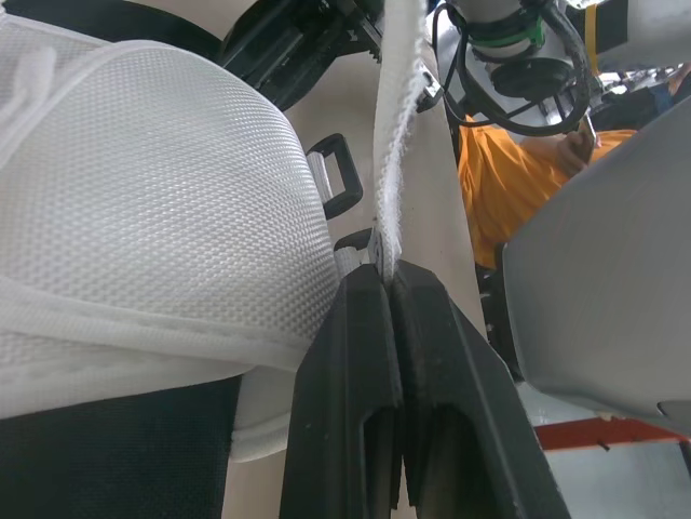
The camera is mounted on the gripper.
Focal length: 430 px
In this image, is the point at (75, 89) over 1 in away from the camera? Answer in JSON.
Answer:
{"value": true}
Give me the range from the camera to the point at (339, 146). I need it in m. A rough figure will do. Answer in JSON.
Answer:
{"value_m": 0.14}
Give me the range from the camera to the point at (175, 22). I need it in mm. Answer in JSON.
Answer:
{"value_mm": 167}
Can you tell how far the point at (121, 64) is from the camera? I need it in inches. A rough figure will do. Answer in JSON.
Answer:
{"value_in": 4}
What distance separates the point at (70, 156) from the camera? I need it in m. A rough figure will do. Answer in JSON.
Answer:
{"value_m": 0.08}
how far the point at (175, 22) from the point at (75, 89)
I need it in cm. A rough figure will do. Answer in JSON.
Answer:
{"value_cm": 10}
